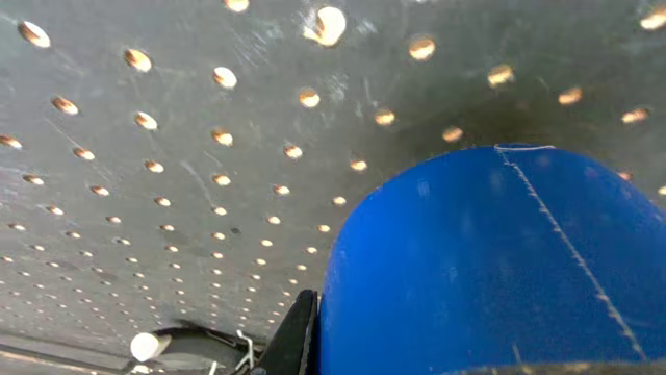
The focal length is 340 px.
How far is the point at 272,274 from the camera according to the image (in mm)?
183

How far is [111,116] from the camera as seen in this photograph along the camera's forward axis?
95 millimetres

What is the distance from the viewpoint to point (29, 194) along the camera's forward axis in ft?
0.420

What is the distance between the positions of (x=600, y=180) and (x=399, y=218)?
1.61 inches

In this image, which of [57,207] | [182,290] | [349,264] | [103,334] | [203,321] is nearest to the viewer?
[349,264]

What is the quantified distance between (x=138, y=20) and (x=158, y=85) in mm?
17

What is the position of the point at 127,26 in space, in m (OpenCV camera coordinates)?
(-0.045, -0.036, 0.074)

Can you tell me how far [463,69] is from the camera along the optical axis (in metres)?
0.079

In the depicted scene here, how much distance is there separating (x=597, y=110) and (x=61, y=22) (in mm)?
128

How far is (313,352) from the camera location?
0.076 metres

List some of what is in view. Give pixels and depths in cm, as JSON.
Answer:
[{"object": "blue tape roll", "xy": [489, 259], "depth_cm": 5.4}]

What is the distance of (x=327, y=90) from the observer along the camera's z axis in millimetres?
86

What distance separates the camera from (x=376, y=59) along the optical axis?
0.257 ft

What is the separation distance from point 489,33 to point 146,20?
0.241 ft

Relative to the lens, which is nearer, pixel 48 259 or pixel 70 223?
pixel 70 223

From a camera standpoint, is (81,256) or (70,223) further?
(81,256)

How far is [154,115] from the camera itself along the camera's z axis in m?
0.094

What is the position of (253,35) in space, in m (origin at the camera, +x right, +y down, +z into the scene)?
(-0.017, -0.034, 0.075)
